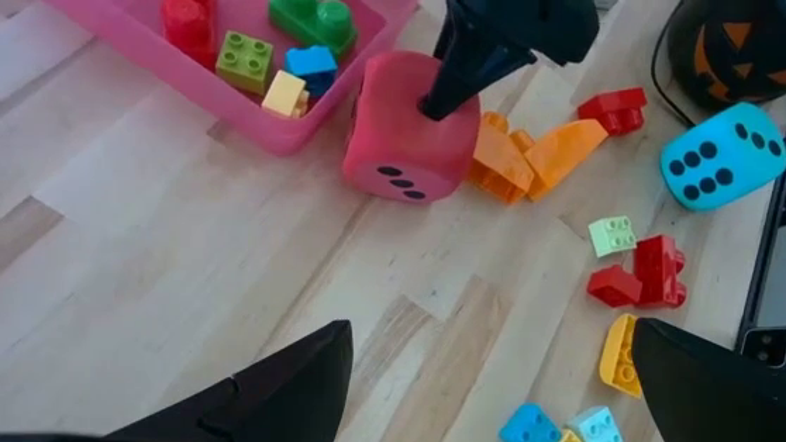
Is pulling the blue brick at pixel <530, 434> to the right in the photo a way to move it away from the green brick at pixel <245, 54>?
yes
Leave the leftmost of the two items and take the other. Which one gets taken, the green brick at pixel <245, 54> or the red die at pixel <409, 156>?
the red die
Between the claim that the red die at pixel <409, 156> is further left than the blue brick at pixel <530, 434> and the claim that the blue brick at pixel <530, 434> is further left than the red die at pixel <409, 156>, which is mistaken, the second claim or the first claim?
the second claim
